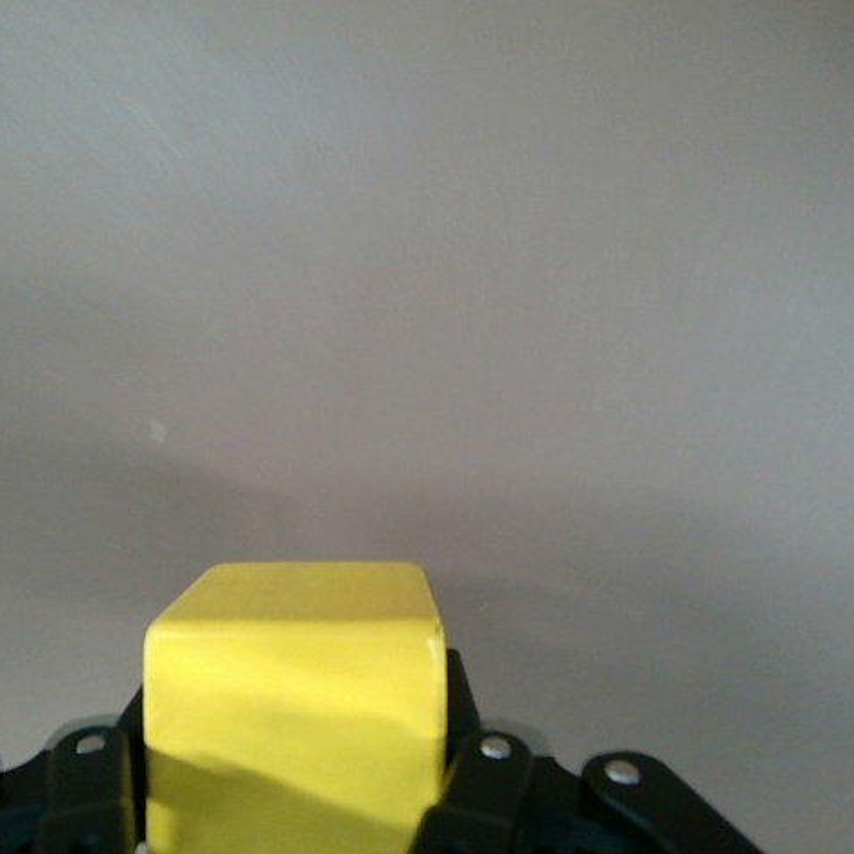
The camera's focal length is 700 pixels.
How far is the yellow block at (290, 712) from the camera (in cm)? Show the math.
Real size ~ 4.9 cm
Edge pixels: (144, 712), (444, 712)
Size in pixels = 444 - 144 = 300 px
Depth = focal length * real size / size in pixels = 700 * 4.9 / 300 = 11.4 cm
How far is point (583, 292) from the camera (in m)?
0.217
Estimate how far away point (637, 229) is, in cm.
21.3
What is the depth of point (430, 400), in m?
0.226
